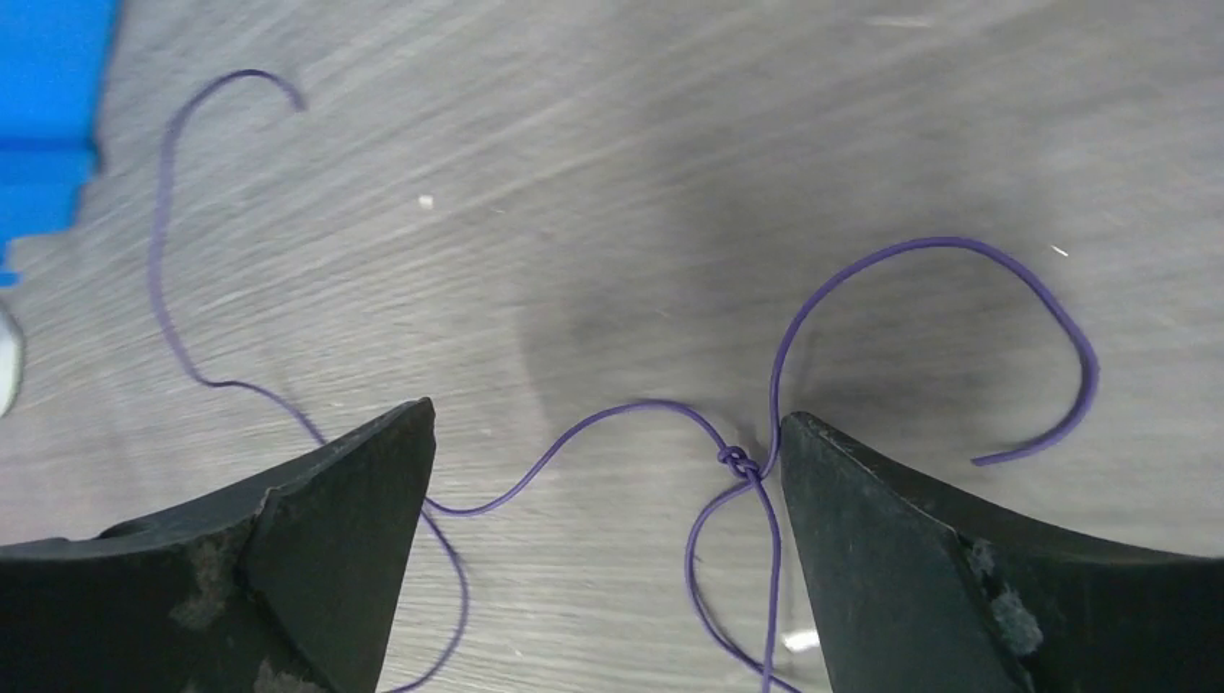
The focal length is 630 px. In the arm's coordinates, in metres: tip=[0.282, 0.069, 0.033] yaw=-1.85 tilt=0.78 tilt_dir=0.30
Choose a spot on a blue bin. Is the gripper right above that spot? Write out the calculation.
Blue bin: at (52, 29)
Going straight down, the gripper lands at: (644, 392)
Error right in the picture ≈ -0.220 m
Error up in the picture ≈ 0.107 m
Picture right, in the arm's axes = (cos(yaw), sin(yaw)) = (cos(-1.85), sin(-1.85)) = (-0.276, -0.961)
Picture up, in the arm's axes = (-sin(yaw), cos(yaw)) = (0.961, -0.276)
Move = error right × picture right + error up × picture up = -0.220 × (-0.276, -0.961) + 0.107 × (0.961, -0.276) = (0.164, 0.182) m
Target = tip + move = (0.282, 0.069) + (0.164, 0.182) = (0.446, 0.251) m
Distance to move = √(0.164² + 0.182²) = 0.245 m
Lined up (within 0.02 m)? 0.245 ≥ 0.02, so no
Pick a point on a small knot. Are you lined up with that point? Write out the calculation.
Small knot: at (732, 458)
Going straight down, the gripper lands at: (644, 392)
Error right in the picture ≈ 0.026 m
Error up in the picture ≈ -0.013 m
Picture right, in the arm's axes = (cos(yaw), sin(yaw)) = (cos(-1.85), sin(-1.85)) = (-0.276, -0.961)
Picture up, in the arm's axes = (-sin(yaw), cos(yaw)) = (0.961, -0.276)
Move = error right × picture right + error up × picture up = 0.026 × (-0.276, -0.961) + (-0.013) × (0.961, -0.276) = (-0.020, -0.021) m
Target = tip + move = (0.282, 0.069) + (-0.020, -0.021) = (0.262, 0.048) m
Distance to move = √((-0.020)² + (-0.021)²) = 0.029 m
Lined up (within 0.02 m)? 0.029 ≥ 0.02, so no
